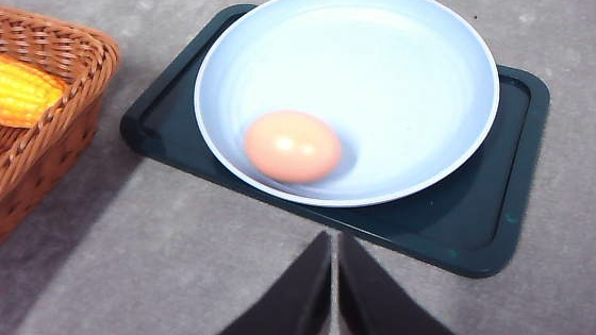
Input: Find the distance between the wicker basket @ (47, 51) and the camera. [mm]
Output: ~326 millimetres
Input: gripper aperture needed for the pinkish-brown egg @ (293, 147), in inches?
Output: ~2.2 inches
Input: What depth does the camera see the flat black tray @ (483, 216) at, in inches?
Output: ~11.0 inches
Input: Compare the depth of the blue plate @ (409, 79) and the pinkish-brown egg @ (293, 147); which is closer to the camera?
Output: the pinkish-brown egg
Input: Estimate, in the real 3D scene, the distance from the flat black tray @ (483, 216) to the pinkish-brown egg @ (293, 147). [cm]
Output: ~11.7 centimetres
